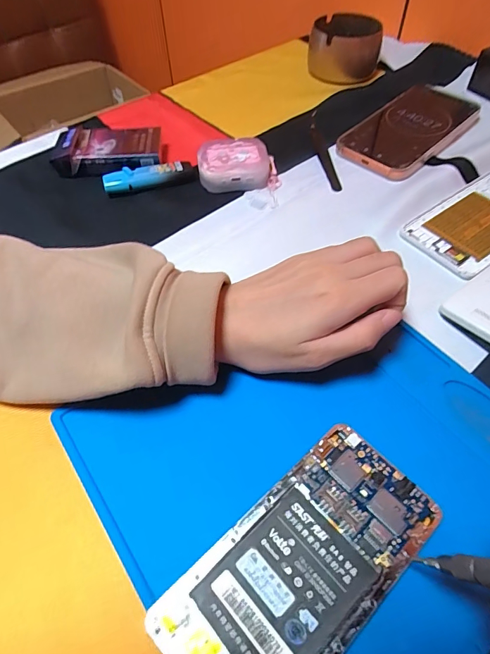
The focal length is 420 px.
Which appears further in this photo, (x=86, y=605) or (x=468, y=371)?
(x=468, y=371)

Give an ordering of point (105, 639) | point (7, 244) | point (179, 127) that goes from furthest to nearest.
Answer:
1. point (179, 127)
2. point (7, 244)
3. point (105, 639)

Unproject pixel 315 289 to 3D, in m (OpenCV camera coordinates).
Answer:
(0.041, -0.022, 0.240)

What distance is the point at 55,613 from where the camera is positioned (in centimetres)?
19.6

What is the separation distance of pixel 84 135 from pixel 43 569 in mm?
376

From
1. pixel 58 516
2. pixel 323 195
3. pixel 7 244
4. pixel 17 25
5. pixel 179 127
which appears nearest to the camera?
pixel 58 516

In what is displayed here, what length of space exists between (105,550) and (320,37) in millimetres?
560

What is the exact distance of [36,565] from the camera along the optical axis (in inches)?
8.18

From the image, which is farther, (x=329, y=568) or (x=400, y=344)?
(x=400, y=344)

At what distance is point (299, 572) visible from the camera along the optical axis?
0.201 metres

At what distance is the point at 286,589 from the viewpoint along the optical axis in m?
0.197

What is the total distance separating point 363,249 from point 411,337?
2.89 inches

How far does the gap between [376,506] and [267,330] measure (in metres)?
0.110

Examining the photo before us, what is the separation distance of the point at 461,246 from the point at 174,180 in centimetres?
25.8

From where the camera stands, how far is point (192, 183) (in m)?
0.394

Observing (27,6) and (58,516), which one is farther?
(27,6)

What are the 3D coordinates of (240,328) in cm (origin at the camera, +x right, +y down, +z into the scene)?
(-0.3, 0.1, 24.9)

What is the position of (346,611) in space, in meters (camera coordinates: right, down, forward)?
(0.047, 0.131, 0.191)

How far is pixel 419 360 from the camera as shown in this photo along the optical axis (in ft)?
0.897

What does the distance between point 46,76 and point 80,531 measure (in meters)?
1.099

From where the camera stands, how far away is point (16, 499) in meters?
0.233

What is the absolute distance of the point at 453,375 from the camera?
0.268 m

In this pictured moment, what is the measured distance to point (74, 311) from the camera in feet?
0.790
